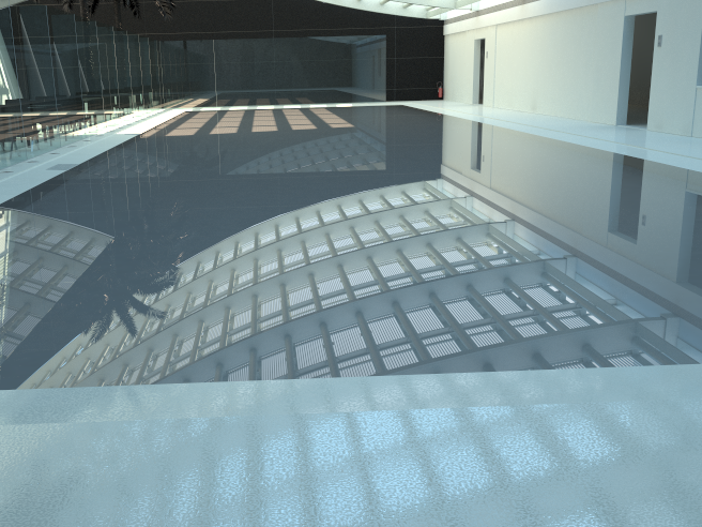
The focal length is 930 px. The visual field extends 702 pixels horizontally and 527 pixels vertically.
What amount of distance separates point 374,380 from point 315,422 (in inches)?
26.8

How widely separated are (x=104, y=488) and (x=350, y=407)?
1177mm

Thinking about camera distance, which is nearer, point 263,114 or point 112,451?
point 112,451

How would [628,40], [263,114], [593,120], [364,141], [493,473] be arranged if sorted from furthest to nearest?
[263,114] > [593,120] > [628,40] > [364,141] > [493,473]

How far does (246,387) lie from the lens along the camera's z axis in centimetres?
417

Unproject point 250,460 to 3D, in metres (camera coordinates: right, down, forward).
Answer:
(-0.36, 0.70, 3.26)

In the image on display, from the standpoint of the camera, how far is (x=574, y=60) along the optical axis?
2451 centimetres

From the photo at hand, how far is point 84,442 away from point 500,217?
20.3 feet

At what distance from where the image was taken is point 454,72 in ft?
129

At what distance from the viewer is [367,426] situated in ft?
11.7

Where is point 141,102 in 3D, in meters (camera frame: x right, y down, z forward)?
(-7.09, -5.39, 32.13)

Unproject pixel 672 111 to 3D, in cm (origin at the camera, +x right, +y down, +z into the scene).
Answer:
(609, -282, 1862)

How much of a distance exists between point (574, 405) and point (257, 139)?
17.2 meters

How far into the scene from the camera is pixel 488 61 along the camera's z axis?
3340 cm

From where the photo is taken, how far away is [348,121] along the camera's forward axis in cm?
2693

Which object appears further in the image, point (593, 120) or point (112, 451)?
point (593, 120)

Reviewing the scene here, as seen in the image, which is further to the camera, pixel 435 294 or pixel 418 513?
pixel 435 294

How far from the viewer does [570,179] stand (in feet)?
39.3

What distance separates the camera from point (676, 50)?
60.6 ft

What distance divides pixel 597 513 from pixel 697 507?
1.04 ft

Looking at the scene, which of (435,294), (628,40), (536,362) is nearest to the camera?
(536,362)

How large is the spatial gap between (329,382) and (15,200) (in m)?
7.92

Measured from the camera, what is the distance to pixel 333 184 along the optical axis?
11958 mm
